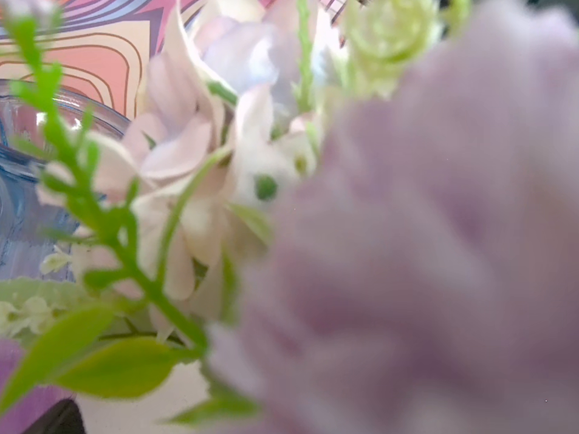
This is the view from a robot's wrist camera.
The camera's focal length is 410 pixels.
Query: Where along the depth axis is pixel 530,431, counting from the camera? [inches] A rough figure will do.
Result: Roughly 2 inches from the viewpoint.
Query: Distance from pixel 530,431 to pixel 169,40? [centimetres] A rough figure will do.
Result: I'd say 10 centimetres.
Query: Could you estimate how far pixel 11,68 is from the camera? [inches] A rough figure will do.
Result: Maybe 17 inches.
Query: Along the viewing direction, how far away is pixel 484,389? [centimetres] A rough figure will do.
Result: It's roughly 6 centimetres from the lens.
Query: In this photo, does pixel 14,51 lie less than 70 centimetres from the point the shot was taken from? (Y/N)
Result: Y
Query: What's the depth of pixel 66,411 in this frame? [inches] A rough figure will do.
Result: It's about 4 inches away.
